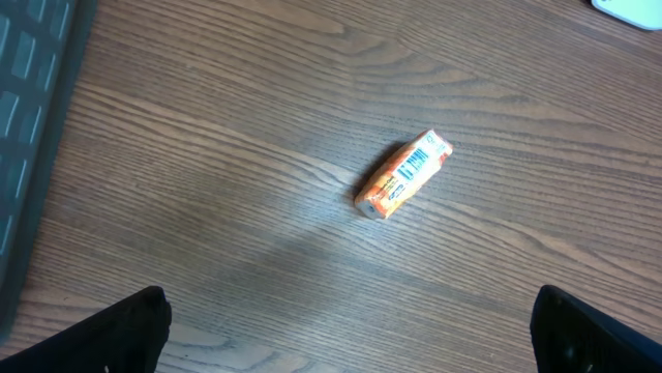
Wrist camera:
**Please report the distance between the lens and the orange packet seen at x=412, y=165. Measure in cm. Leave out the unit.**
24.7

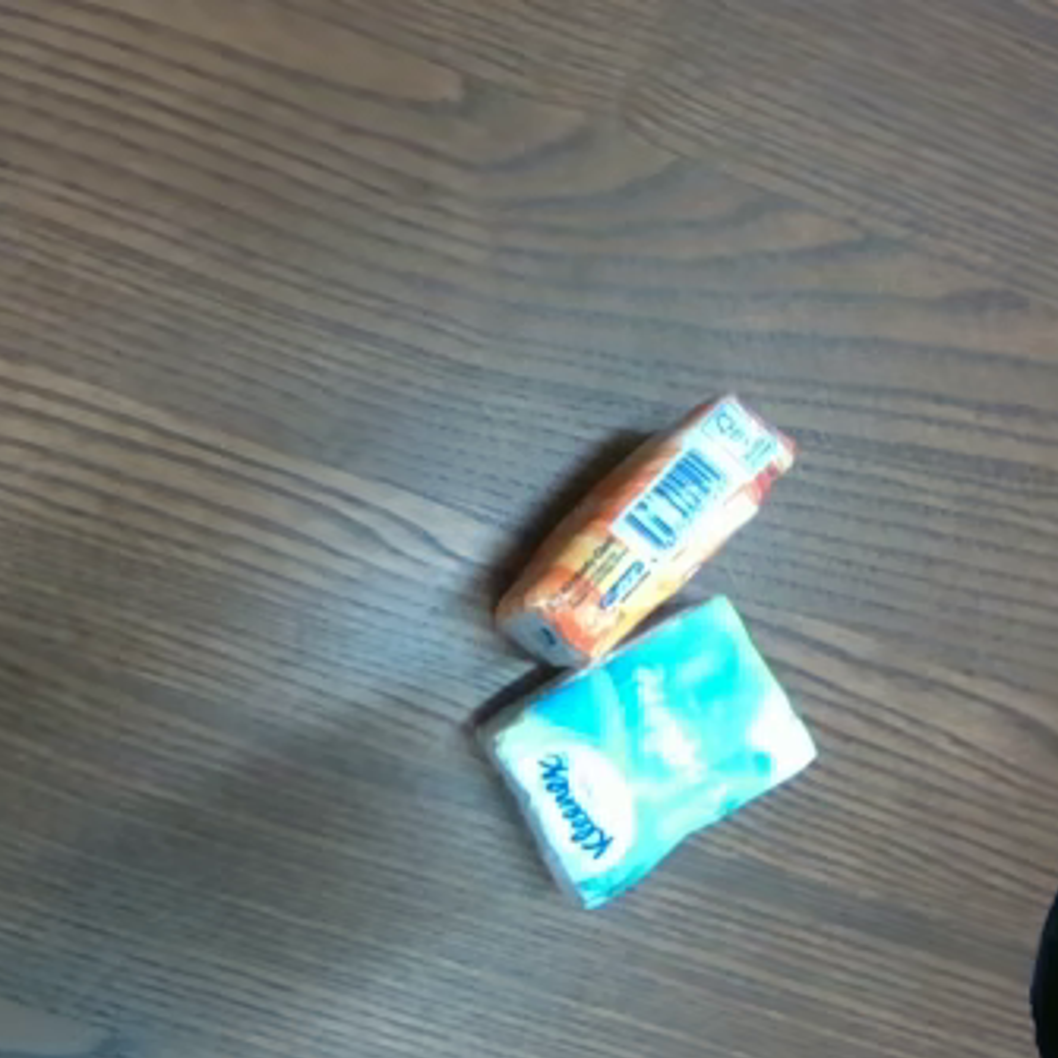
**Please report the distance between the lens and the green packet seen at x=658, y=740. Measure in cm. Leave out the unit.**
26.3

